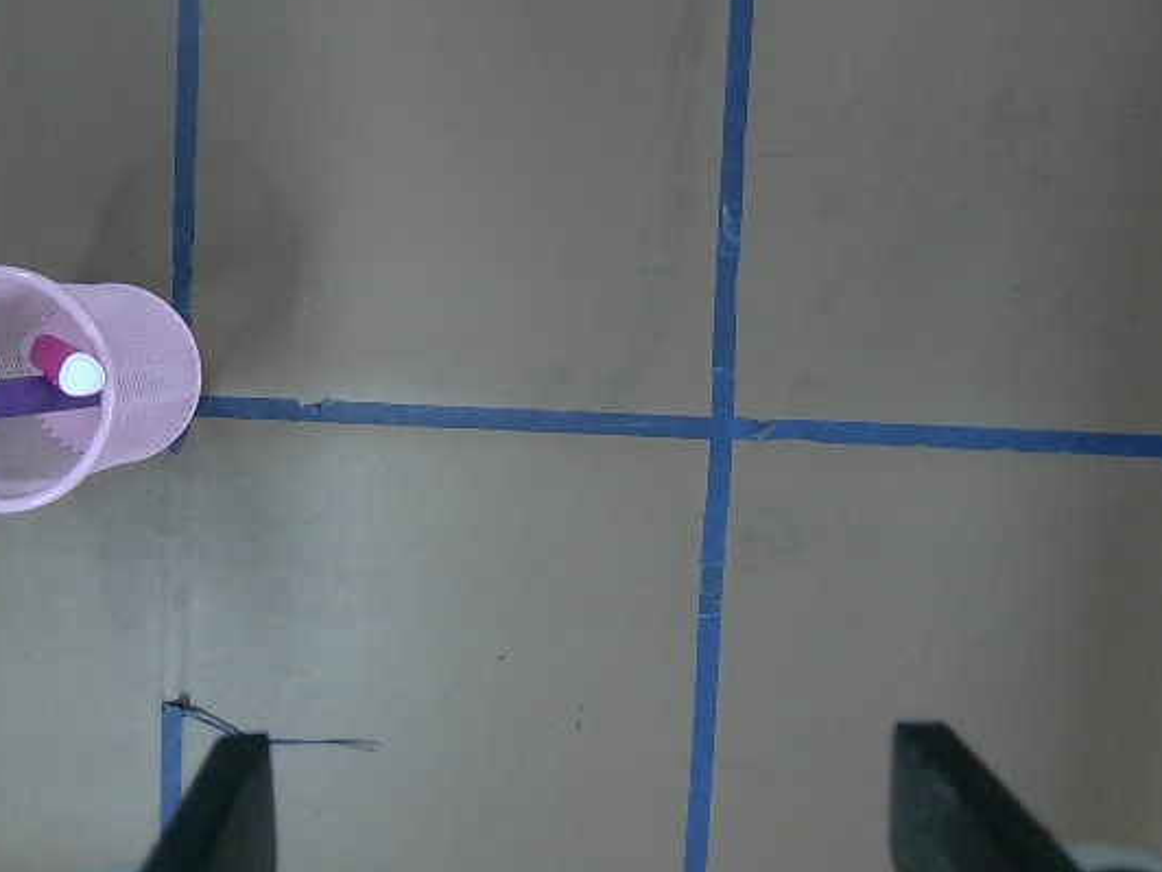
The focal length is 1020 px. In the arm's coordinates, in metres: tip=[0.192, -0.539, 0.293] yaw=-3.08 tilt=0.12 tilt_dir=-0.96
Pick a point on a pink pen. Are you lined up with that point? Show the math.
Pink pen: at (66, 363)
Spot straight below the gripper: (573, 508)
Gap right in the image ~ -0.170 m
Gap up in the image ~ 0.067 m
Image right, in the arm's axes = (cos(yaw), sin(yaw)) = (cos(-3.08), sin(-3.08)) = (-0.998, -0.062)
Image up, in the arm's axes = (-sin(yaw), cos(yaw)) = (0.062, -0.998)
Move = gap right * image right + gap up * image up = -0.170 * (-0.998, -0.062) + 0.067 * (0.062, -0.998) = (0.174, -0.056) m
Target = tip + move = (0.192, -0.539) + (0.174, -0.056) = (0.366, -0.595) m
Distance to move = sqrt(0.174**2 + (-0.056)**2) = 0.183 m
Lined up (within 0.02 m)? 0.183 >= 0.02, so no
